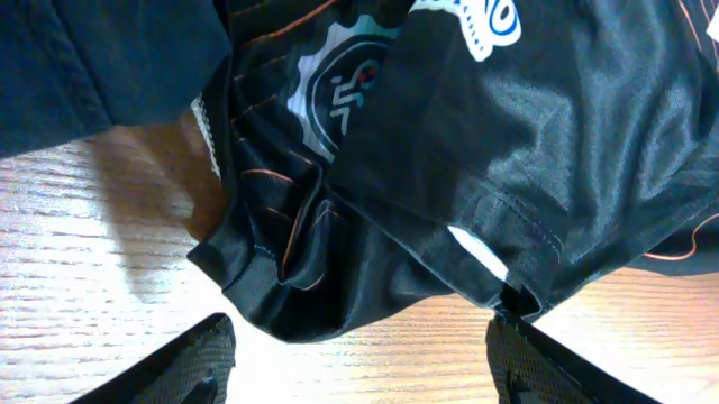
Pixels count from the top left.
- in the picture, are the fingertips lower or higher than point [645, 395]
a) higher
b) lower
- a
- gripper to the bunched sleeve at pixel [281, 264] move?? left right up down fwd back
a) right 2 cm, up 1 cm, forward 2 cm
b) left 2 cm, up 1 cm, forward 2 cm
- b
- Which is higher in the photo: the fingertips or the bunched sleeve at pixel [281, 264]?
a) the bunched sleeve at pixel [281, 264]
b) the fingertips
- a
